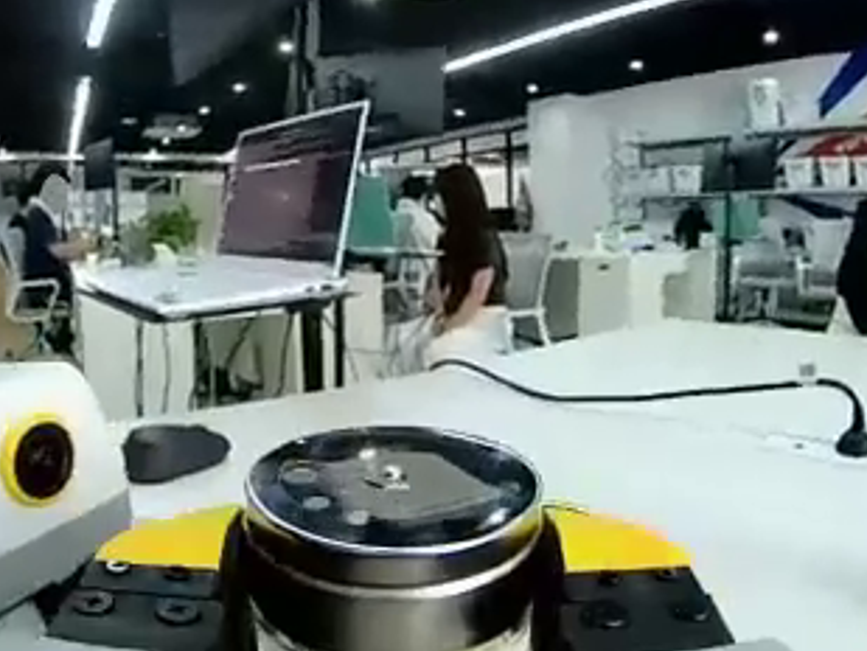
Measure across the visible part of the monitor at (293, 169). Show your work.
Physical size ≈ 22.0 cm
Edges: (279, 257), (302, 116)
Apparent size = sqrt((302 - 279)^2 + (257 - 116)^2) = 143 px
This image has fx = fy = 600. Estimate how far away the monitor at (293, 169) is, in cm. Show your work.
Distance from the camera = focal length * physical size / apparent size = 600 * 22.0 / 143 = 92.3 cm
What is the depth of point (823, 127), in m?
3.96
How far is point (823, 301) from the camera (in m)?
3.30
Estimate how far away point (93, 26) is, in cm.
401.7
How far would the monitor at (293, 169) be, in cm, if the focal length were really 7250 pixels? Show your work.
Distance from the camera = focal length * physical size / apparent size = 7250 * 22.0 / 143 = 1115.4 cm
